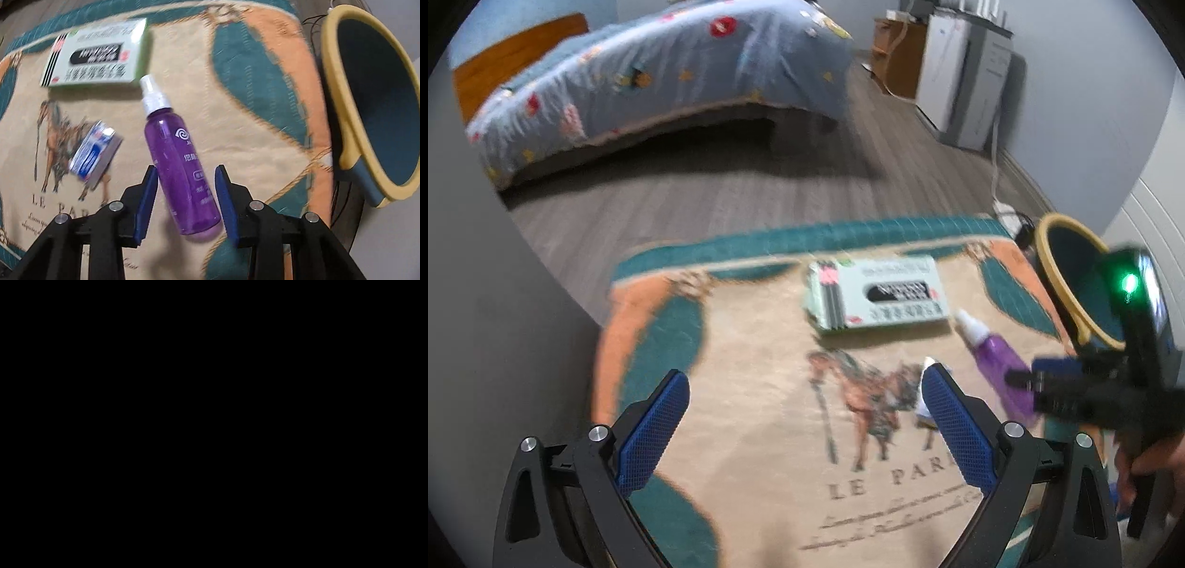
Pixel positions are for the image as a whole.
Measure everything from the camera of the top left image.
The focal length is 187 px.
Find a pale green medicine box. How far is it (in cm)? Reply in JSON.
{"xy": [97, 57], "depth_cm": 15.8}
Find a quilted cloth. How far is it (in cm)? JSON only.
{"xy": [249, 121], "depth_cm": 14.3}
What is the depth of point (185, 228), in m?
0.099
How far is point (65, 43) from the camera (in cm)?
16.9
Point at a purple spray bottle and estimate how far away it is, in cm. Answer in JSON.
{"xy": [183, 170], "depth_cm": 10.6}
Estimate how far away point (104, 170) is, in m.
0.155
